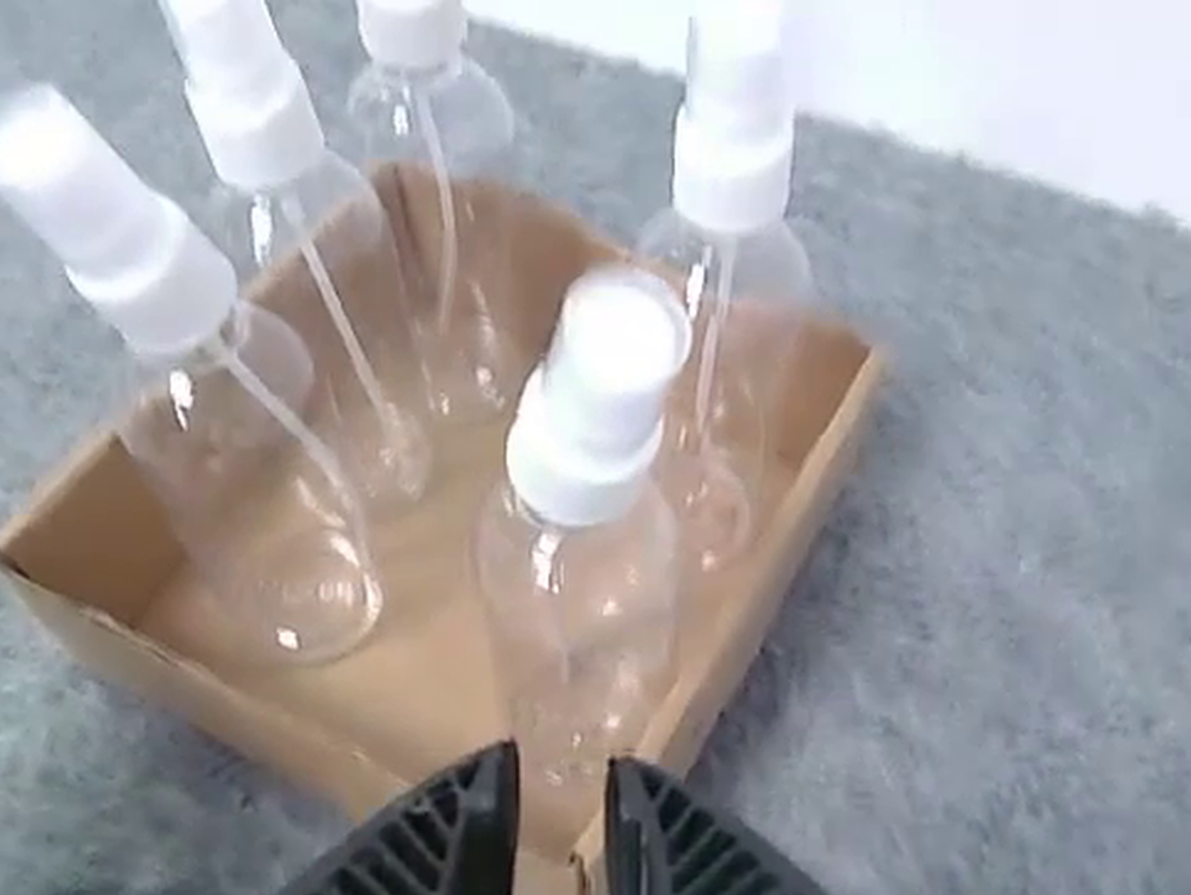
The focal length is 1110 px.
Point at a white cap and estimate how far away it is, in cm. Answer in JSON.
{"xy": [586, 431], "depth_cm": 16.3}
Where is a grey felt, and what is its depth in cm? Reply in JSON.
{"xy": [1071, 715], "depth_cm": 29.7}
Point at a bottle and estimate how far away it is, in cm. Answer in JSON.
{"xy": [307, 557], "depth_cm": 30.8}
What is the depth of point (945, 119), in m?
0.389
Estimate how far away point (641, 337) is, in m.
0.155
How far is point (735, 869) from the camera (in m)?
0.109
